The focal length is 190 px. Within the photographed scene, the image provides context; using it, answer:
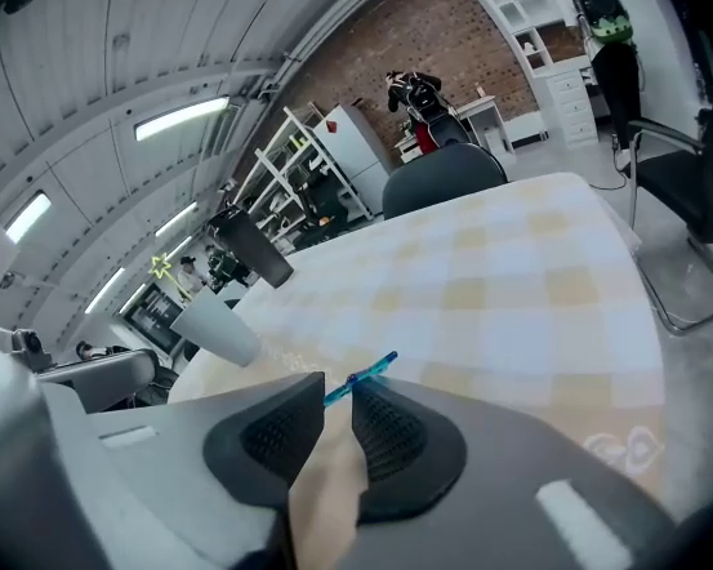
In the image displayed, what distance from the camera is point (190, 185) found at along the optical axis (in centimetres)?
305.9

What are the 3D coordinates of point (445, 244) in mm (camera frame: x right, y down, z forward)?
(93, -41, 193)

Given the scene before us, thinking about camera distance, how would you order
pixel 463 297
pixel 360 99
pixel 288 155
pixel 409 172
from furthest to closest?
pixel 288 155 > pixel 360 99 > pixel 409 172 > pixel 463 297

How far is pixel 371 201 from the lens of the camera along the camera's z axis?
8.615 ft

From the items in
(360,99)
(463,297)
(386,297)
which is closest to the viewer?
(463,297)

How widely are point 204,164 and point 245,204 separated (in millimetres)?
1235

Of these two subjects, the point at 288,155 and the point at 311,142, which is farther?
the point at 288,155

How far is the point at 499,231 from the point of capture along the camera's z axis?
0.516ft

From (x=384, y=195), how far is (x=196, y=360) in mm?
847

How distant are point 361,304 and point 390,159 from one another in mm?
2895

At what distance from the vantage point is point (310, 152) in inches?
106.07

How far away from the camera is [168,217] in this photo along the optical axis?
328.3 cm

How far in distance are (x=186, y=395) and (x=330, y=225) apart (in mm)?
2214

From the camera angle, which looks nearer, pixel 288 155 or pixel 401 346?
pixel 401 346

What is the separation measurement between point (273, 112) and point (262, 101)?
379 millimetres

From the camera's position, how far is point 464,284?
14.7cm

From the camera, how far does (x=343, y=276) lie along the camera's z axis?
27.8 centimetres

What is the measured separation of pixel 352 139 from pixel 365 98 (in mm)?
760

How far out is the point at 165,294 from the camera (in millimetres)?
3963

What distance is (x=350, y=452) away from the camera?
106 mm

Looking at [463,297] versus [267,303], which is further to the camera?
[267,303]

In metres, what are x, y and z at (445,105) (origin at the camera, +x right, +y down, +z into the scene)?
(0.831, -1.584, 1.289)

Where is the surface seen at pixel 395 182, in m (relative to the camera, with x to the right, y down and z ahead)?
(0.139, -0.353, 0.626)
